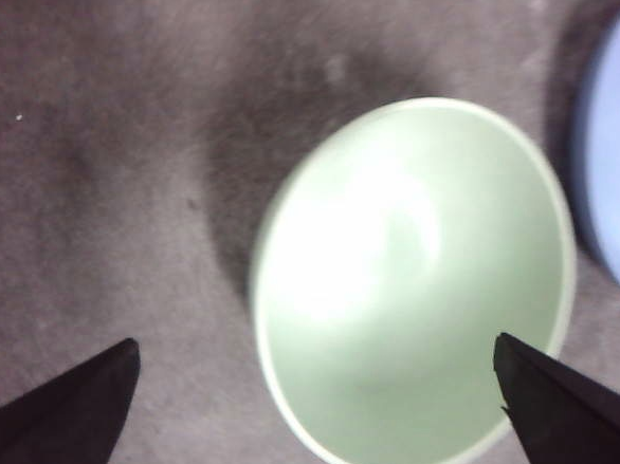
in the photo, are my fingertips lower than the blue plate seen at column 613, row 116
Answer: Yes
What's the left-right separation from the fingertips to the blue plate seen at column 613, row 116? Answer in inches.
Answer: Right: 6.5 inches
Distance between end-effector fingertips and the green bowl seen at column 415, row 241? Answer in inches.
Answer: 4.5 inches
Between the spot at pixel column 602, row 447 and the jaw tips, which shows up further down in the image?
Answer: The spot at pixel column 602, row 447
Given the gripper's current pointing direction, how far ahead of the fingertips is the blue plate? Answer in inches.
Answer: 6.9 inches
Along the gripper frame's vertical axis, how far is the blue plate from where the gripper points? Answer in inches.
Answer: Up: 1.5 inches
